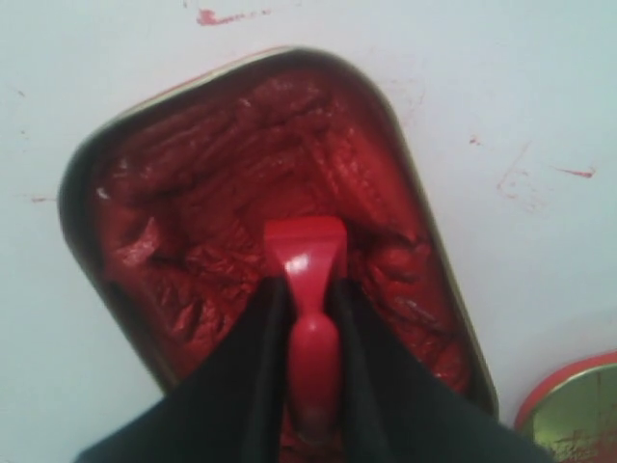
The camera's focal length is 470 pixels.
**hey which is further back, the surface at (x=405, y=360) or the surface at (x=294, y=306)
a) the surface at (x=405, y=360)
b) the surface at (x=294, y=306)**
b

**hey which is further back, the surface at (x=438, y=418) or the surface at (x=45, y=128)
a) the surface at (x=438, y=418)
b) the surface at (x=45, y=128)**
b

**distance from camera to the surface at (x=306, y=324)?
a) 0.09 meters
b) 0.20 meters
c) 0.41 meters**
a

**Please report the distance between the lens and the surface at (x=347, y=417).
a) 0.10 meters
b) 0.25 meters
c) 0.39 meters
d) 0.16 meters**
a

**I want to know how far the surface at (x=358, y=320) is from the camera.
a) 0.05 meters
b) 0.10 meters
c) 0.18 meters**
b

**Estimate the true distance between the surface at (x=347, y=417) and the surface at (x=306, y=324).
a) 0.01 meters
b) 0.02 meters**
b

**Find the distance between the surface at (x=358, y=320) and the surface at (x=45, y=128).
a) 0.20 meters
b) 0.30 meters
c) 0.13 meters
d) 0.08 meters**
d

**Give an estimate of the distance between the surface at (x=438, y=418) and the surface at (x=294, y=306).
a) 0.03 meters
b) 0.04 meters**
b

